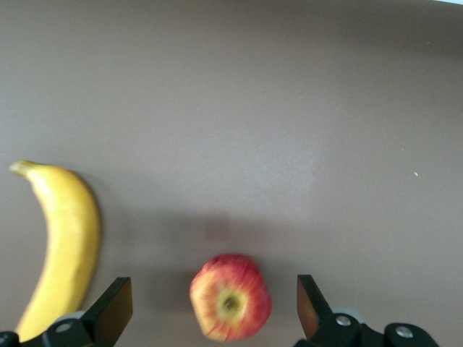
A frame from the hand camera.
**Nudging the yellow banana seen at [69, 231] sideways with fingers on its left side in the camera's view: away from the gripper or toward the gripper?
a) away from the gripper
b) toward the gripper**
b)

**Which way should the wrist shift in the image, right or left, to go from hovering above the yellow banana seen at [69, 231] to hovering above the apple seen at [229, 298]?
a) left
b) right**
b)

